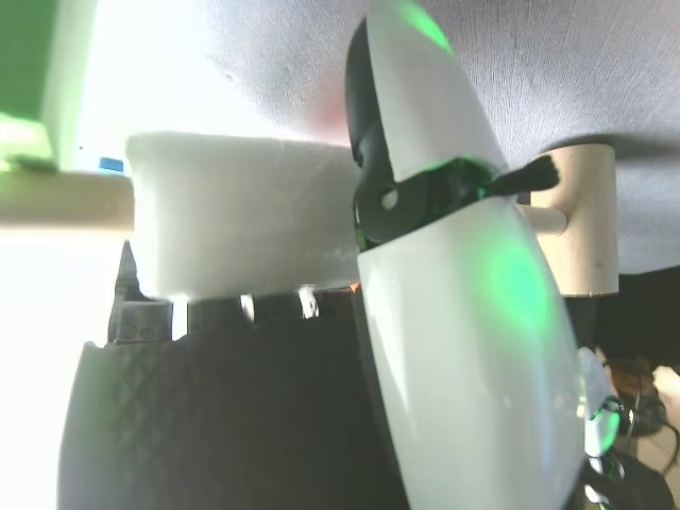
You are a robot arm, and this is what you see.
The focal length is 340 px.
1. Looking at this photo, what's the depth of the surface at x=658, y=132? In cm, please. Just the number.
13.7
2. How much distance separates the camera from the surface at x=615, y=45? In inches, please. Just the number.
3.8
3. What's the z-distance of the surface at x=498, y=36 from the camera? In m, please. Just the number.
0.098
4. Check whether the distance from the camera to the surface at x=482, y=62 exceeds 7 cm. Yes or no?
yes
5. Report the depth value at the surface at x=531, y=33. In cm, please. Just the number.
9.6
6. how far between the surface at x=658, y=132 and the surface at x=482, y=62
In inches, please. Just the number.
3.7
